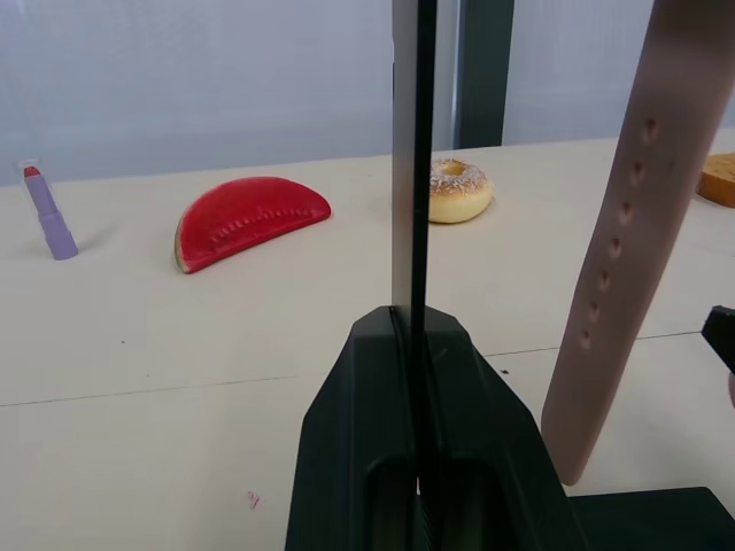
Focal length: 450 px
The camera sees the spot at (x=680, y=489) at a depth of 16 cm.
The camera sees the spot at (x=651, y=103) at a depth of 9 cm.
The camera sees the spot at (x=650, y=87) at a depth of 9 cm.
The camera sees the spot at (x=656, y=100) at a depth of 9 cm.
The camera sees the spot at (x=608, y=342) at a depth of 11 cm.
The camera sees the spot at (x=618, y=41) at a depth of 68 cm.
